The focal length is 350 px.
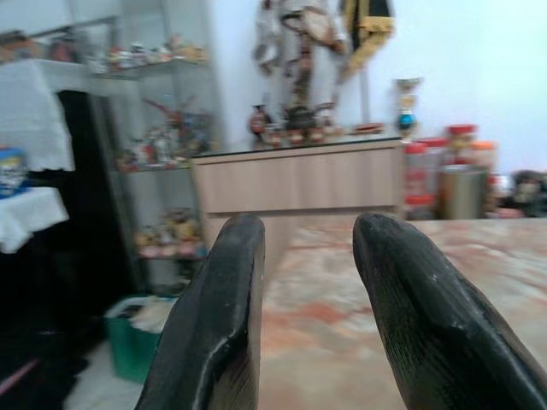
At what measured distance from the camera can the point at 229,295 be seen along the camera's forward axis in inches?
2.45

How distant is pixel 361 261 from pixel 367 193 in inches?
31.31

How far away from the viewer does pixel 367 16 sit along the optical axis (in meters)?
1.212

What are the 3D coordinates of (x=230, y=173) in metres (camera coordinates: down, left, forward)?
(-0.075, 0.113, 0.940)

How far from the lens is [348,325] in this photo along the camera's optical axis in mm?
413

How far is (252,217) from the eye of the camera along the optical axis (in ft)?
0.316

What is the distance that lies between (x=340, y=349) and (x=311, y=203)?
0.556 meters

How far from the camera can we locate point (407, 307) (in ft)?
0.221

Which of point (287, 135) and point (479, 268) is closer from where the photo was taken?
point (479, 268)

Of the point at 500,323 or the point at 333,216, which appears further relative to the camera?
the point at 333,216

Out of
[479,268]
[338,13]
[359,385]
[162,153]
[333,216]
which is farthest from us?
[162,153]

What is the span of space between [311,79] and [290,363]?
925mm

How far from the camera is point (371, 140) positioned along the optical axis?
32.97 inches

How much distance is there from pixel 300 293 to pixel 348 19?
1093 mm

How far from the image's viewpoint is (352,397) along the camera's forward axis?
31.2 centimetres

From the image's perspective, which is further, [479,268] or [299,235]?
[299,235]

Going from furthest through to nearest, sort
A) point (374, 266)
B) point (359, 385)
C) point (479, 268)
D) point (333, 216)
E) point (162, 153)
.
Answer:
point (162, 153) → point (333, 216) → point (479, 268) → point (359, 385) → point (374, 266)

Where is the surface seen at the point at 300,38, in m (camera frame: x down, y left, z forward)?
(-0.504, -0.088, 1.056)

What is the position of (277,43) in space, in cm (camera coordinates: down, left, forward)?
(-49.5, -1.8, 107.9)

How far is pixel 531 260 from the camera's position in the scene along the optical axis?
511 mm

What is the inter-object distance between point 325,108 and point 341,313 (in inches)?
32.03

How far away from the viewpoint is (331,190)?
0.883 m

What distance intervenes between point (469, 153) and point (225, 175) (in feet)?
2.627
